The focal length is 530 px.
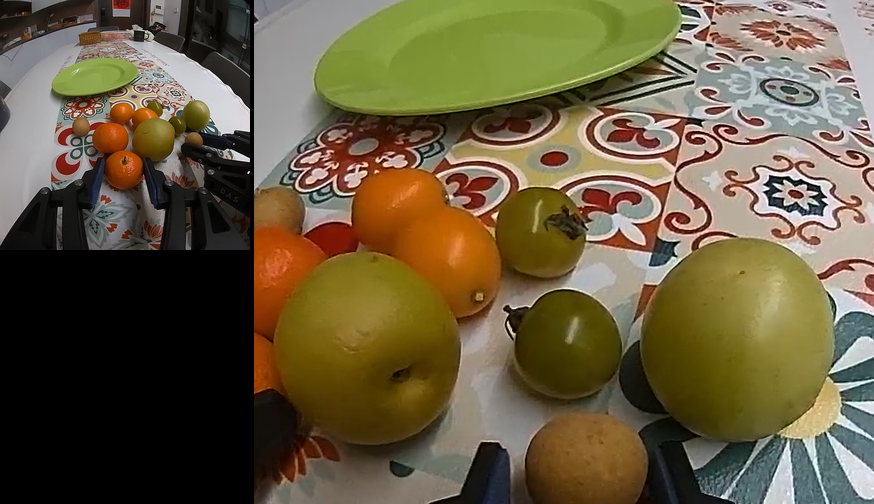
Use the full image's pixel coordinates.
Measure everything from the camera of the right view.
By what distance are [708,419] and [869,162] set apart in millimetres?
164

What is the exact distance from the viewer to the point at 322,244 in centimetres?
19.7

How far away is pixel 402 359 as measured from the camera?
11.3 centimetres

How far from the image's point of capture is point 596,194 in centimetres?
20.1

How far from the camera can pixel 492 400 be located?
0.467 ft

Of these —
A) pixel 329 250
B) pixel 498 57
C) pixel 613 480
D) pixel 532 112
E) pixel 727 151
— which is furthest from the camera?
pixel 498 57

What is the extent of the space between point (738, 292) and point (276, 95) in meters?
0.341

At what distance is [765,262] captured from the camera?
0.370ft

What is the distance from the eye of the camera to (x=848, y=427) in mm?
124

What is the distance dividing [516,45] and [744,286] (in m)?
0.240

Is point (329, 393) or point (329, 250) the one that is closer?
point (329, 393)

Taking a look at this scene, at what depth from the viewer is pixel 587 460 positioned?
0.341 ft

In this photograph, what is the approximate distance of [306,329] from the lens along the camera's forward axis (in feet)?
0.363

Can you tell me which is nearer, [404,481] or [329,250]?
[404,481]

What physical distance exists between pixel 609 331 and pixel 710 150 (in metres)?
0.118

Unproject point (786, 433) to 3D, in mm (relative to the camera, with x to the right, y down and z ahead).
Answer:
(59, 47, 125)

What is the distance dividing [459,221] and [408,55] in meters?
0.207

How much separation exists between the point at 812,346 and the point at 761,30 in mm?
281

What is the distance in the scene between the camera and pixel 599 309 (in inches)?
5.26

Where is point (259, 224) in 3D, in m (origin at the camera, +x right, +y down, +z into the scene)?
(-0.120, -0.014, 0.184)

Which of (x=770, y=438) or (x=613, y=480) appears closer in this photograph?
(x=613, y=480)

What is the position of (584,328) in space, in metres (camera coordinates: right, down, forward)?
(0.005, 0.019, 0.129)

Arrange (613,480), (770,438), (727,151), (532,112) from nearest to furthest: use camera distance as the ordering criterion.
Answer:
(613,480), (770,438), (727,151), (532,112)
